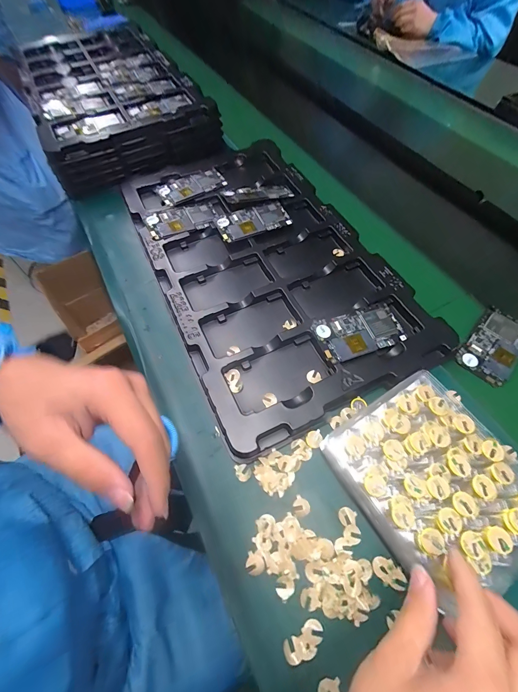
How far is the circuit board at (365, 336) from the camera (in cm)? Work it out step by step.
Edges: (321, 343), (398, 319)
True size ~ 11.0 cm
Size in the image = sqrt((398 - 321)**2 + (343 - 319)**2) = 81 px
Focal length ~ 290 px
Distance from the camera = focal length * true size / size in the image = 290 * 11.0 / 81 = 39.4 cm
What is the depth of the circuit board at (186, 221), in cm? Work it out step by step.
Edges: (147, 228), (216, 211)
True size ~ 12.5 cm
Size in the image = sqrt((216 - 147)**2 + (228 - 211)**2) = 71 px
Distance from the camera = focal length * true size / size in the image = 290 * 12.5 / 71 = 51.1 cm
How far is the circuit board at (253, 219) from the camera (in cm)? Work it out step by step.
Edges: (218, 231), (286, 211)
True size ~ 12.3 cm
Size in the image = sqrt((286 - 218)**2 + (231 - 211)**2) = 71 px
Distance from the camera = focal length * true size / size in the image = 290 * 12.3 / 71 = 50.2 cm
